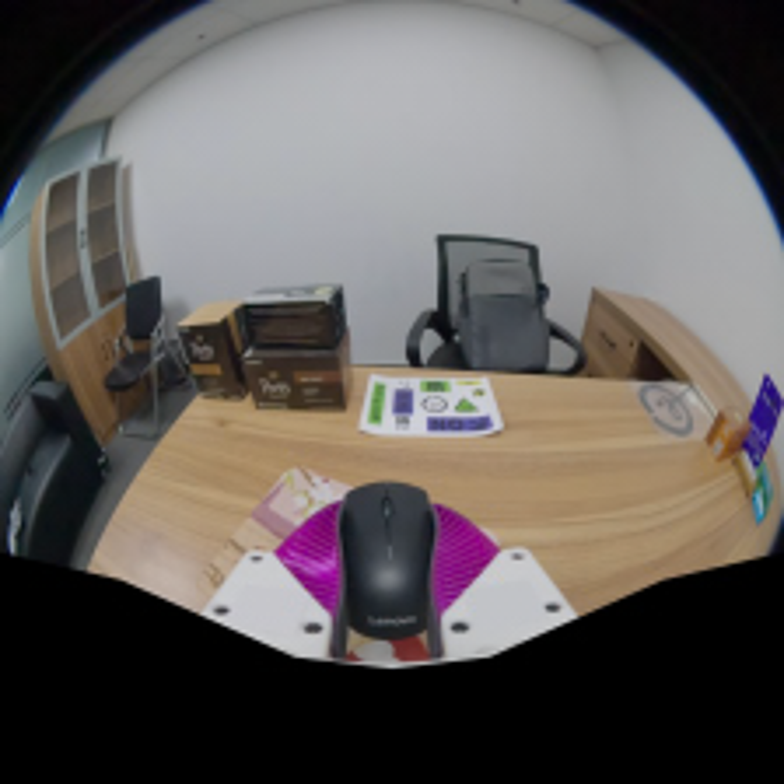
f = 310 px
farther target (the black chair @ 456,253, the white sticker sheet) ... the black chair
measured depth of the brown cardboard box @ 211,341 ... 40.5 cm
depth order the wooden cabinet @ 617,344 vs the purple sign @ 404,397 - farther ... the wooden cabinet
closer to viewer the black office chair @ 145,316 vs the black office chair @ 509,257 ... the black office chair @ 509,257
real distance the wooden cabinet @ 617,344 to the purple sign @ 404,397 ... 97.8 cm
